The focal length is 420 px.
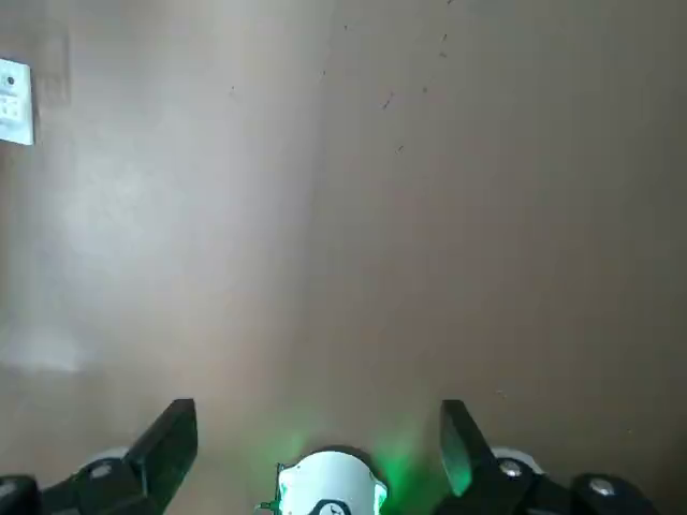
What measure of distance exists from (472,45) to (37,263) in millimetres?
674

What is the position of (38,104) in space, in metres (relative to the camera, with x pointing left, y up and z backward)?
(0.398, 0.201, -0.535)

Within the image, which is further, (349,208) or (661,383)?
(661,383)

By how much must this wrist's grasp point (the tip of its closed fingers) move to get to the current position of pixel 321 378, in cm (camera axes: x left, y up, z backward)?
(2.8, -13.3, -50.1)

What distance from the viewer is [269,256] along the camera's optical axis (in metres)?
0.592

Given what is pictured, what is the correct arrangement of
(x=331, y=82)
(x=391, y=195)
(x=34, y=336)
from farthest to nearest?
1. (x=34, y=336)
2. (x=391, y=195)
3. (x=331, y=82)

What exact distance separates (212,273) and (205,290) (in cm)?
3.0

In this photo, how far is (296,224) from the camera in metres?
0.575

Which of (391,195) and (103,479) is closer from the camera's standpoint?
(103,479)

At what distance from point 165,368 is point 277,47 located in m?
0.506

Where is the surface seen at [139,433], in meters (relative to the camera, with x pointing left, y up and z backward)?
(0.355, -0.302, -0.712)

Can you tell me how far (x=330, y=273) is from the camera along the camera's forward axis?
1.957 ft

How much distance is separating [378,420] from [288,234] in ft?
1.118

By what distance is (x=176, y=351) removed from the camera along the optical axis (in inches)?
25.67

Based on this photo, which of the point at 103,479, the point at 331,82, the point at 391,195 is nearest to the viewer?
the point at 103,479

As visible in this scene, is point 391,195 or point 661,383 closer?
point 391,195

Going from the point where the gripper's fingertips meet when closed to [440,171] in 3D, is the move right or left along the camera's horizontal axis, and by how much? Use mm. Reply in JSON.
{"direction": "right", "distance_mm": 133}

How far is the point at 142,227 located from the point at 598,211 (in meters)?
0.626

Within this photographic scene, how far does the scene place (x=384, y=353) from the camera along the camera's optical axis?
63.6cm

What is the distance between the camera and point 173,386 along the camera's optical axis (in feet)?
2.215

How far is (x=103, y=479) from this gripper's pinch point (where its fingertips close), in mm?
78

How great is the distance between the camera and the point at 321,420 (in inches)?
26.89

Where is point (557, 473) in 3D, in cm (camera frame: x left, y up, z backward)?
(-36.0, -36.3, -69.7)

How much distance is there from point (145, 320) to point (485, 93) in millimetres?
579

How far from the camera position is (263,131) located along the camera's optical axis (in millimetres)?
535

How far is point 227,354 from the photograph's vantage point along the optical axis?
0.650 m

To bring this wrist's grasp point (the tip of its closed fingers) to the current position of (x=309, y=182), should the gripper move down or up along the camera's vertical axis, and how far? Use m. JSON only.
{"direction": "up", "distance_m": 0.157}
